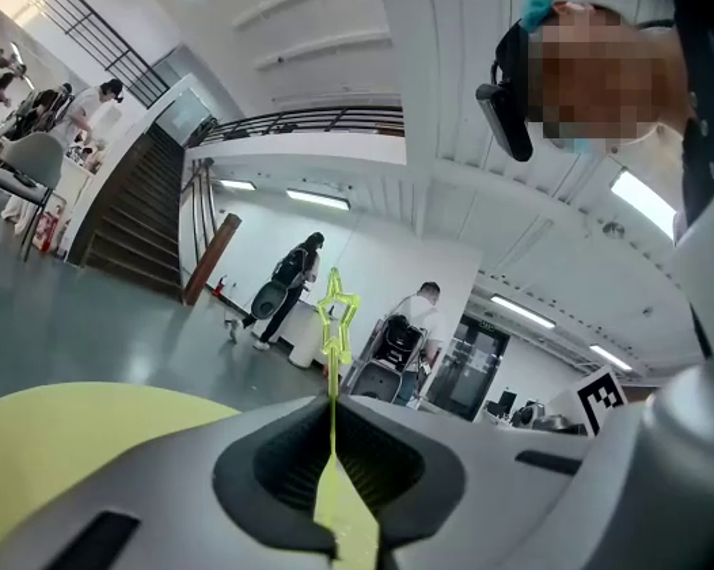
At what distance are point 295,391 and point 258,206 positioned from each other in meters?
3.806

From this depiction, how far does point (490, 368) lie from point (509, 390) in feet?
2.332

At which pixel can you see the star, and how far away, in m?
(337, 311), 2.697 m

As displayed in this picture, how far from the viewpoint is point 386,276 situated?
9.489ft

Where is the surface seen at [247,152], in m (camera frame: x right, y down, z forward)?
(-1.661, -2.136, 2.679)

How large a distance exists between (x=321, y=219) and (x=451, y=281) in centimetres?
230.7

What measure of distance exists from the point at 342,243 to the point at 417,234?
1131mm

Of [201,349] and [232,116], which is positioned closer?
[201,349]

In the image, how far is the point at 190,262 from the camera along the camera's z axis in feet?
9.339

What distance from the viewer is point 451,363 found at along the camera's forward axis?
4647 millimetres

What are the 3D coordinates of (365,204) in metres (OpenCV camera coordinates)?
(0.153, -1.275, 3.155)

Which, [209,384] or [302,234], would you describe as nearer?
[209,384]

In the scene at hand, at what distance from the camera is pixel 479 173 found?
1709 millimetres

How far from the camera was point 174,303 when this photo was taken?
5.811 feet

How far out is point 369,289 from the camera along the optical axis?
287.3cm

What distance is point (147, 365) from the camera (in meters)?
0.732

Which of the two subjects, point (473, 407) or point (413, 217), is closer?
point (413, 217)

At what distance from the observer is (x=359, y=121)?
241.8 centimetres
